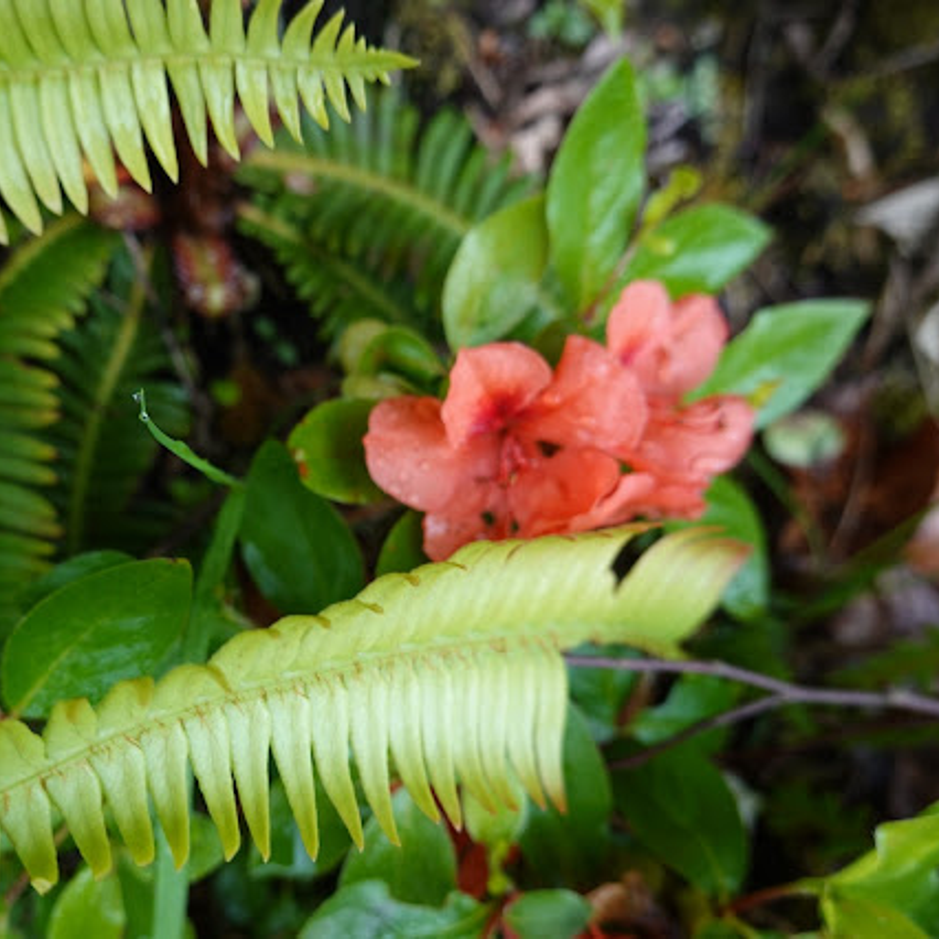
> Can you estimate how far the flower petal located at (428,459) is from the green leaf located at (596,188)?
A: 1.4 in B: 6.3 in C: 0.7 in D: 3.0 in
D
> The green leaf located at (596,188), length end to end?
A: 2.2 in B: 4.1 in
A
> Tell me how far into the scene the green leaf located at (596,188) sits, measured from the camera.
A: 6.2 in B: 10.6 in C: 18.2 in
B
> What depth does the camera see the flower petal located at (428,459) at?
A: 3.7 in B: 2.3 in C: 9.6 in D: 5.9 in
C
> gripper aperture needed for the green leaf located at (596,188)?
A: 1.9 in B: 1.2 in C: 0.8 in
C
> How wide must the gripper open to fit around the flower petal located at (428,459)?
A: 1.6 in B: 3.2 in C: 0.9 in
C
